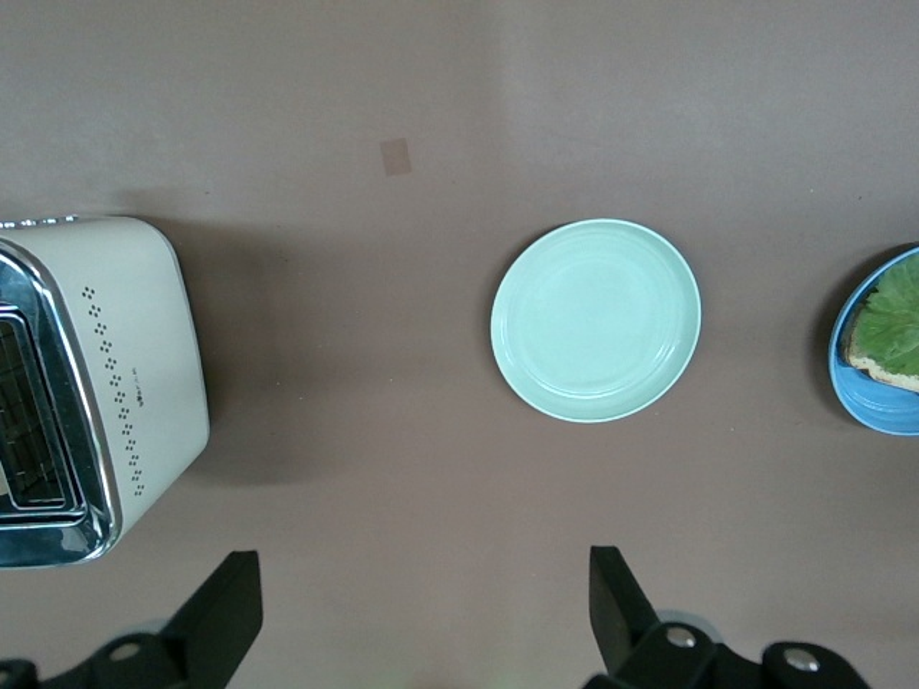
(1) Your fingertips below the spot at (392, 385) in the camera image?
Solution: yes
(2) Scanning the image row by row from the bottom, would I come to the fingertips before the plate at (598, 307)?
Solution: yes
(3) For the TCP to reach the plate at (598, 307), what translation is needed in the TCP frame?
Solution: 139 mm to the right, 71 mm up, 381 mm forward
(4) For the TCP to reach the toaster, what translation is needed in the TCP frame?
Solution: 247 mm to the left, 5 mm up, 230 mm forward
